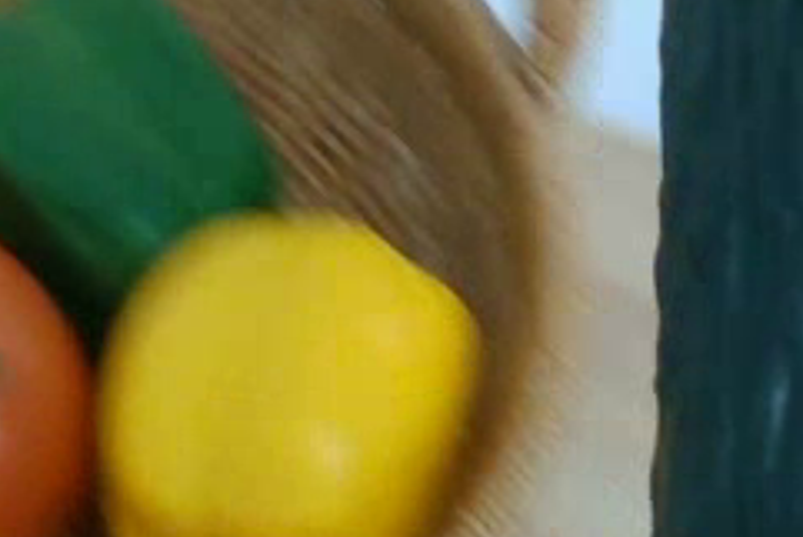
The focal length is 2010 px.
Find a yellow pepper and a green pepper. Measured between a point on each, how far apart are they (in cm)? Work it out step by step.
Yellow pepper: pixel (284, 411), depth ≈ 40.6 cm
Green pepper: pixel (78, 125), depth ≈ 44.1 cm
Offset across the image ≈ 8.1 cm
Depth offset = 44.1 − 40.6 = 3.5 cm
Distance = √(offset across the image² + depth offset²) = √(8.1² + 3.5²) = 8.8 cm
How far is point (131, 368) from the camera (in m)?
0.416
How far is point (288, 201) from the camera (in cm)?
49.7
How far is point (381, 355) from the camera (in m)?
0.416
